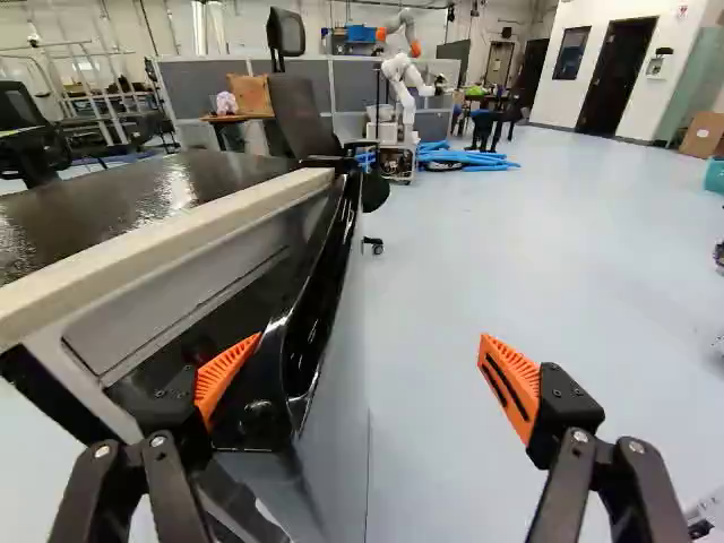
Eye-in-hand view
### Estimate the camera's range to point (533, 172). A rough figure will do. Answer in a sentence.
The depth of point (533, 172) is 3.5m.

### what is distance between point (533, 172) and point (511, 264)
A rough figure will do. Answer in a sentence.
The actual distance between point (533, 172) and point (511, 264) is close to 2.5m.

### Camera-to-point (625, 157) range? A rough figure will do. Answer in a sentence.
The depth of point (625, 157) is 4.3m.

### Distance of point (628, 16) from the lens? A rough figure will do. Answer in a sentence.
From the lens, point (628, 16) is about 4.7m away.

### Tell me the distance between the camera and point (183, 175). A rough figure will do. Answer in a sentence.
In this image, the depth of point (183, 175) is roughly 0.4m.

### What depth does the camera see point (511, 264) at? A rough figure will do. Answer in a sentence.
The estimated depth of point (511, 264) from the camera is 1.7m.

